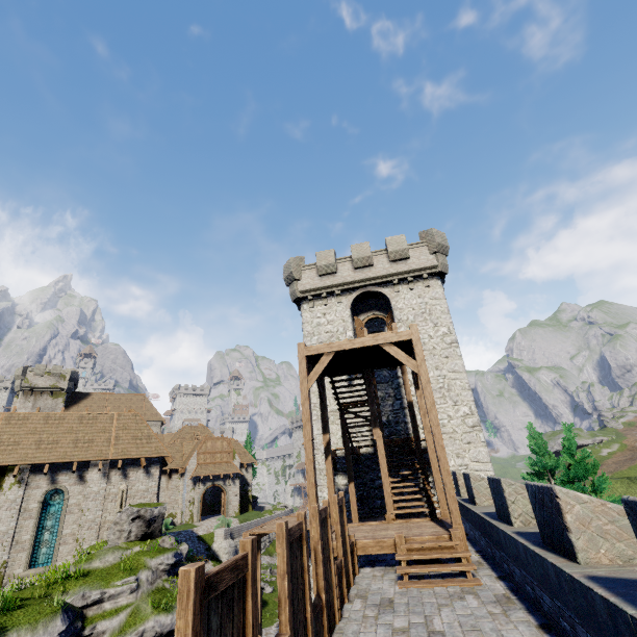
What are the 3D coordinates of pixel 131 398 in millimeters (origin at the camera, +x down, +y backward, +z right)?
(14905, -62230, -34822)

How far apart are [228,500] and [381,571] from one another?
36.9m

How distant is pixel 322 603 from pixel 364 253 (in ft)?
67.0

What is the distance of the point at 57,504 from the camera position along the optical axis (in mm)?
19426

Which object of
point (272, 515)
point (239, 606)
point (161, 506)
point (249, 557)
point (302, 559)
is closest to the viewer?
point (239, 606)

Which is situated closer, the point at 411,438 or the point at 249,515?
the point at 411,438

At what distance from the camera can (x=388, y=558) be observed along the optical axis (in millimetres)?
9872

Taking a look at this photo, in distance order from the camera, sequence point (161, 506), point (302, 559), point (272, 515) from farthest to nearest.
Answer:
point (272, 515) > point (161, 506) > point (302, 559)

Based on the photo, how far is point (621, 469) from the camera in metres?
48.9

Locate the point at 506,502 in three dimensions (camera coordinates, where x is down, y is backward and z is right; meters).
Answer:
(4.15, -7.47, 4.25)

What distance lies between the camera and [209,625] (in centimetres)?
255

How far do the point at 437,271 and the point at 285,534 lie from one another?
817 inches

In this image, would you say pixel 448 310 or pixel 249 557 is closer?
pixel 249 557

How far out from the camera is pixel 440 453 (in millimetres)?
9452

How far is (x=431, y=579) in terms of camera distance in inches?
307

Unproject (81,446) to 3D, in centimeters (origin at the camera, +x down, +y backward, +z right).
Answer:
(800, -2087, -1481)

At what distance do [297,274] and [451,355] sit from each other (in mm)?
11766

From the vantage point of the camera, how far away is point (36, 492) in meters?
18.9

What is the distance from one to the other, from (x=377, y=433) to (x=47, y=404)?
61952 millimetres

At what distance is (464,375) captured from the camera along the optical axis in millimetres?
19770

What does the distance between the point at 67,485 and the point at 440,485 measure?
21196 millimetres

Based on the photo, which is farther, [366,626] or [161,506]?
[161,506]

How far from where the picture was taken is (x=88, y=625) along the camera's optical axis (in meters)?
13.1
